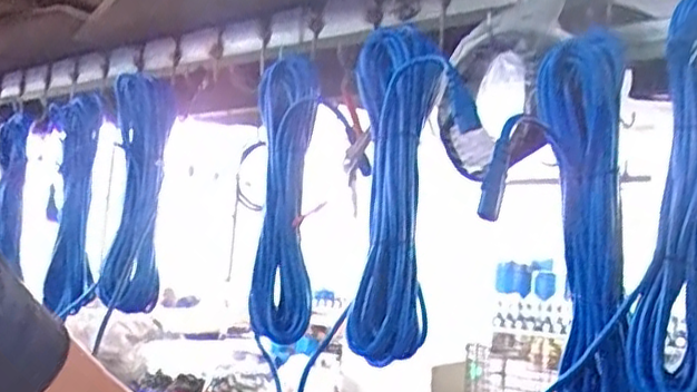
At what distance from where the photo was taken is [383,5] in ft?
2.985

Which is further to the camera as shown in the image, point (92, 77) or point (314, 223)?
point (92, 77)

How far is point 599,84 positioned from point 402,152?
0.234 metres

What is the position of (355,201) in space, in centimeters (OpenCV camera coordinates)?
(0.9, 0.6, 93.1)

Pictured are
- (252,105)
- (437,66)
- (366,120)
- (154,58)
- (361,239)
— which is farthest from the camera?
(154,58)

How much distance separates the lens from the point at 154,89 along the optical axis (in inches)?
46.80

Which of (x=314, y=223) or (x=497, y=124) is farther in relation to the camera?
(x=314, y=223)

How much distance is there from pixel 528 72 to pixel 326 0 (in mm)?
337

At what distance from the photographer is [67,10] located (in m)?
1.228

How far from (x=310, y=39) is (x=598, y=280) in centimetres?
49.5

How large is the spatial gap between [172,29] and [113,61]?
0.536ft

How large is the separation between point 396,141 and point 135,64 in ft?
2.043

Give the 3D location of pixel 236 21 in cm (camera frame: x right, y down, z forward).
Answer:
(-16.8, -26.2, 110.2)

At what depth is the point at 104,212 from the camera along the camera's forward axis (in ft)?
4.018

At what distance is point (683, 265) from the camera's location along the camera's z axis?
643mm

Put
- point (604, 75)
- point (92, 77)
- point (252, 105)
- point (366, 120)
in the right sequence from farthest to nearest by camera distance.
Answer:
point (92, 77) > point (252, 105) > point (366, 120) > point (604, 75)

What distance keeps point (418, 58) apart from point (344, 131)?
0.559 feet

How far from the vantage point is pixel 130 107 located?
1204 mm

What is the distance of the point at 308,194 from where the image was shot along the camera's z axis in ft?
3.387

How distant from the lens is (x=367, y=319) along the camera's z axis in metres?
0.778

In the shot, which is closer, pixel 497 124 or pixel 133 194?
pixel 497 124

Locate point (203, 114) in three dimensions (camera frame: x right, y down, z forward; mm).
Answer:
(-228, -128, 1150)

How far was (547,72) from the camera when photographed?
0.680m
